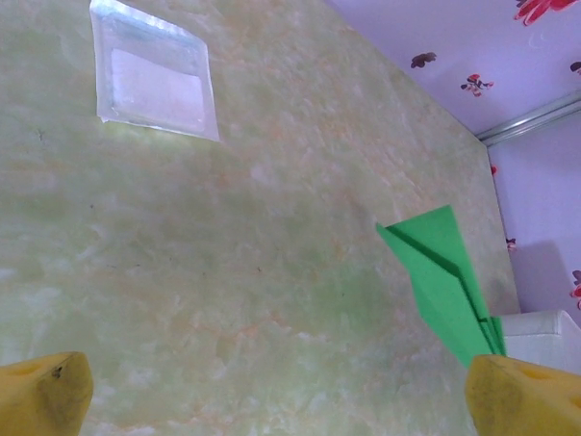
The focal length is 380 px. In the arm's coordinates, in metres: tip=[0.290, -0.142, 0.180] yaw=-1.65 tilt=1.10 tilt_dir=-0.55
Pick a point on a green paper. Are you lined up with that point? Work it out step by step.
Green paper: at (425, 241)
Where the gripper would land, going straight down: (82, 370)
Error right in the picture: about 0.238 m
Error up in the picture: about 0.116 m
Picture right, in the arm's axes = (cos(yaw), sin(yaw)) = (cos(-1.65), sin(-1.65)) = (-0.079, -0.997)
Picture up, in the arm's axes = (-sin(yaw), cos(yaw)) = (0.997, -0.079)
Move = error right * picture right + error up * picture up = 0.238 * (-0.079, -0.997) + 0.116 * (0.997, -0.079) = (0.097, -0.246) m
Goal = tip + move = (0.290, -0.142) + (0.097, -0.246) = (0.387, -0.388) m
Length of the move = sqrt(0.097^2 + (-0.246)^2) = 0.264 m
Lined up (within 0.02 m)? 0.264 >= 0.02, so no
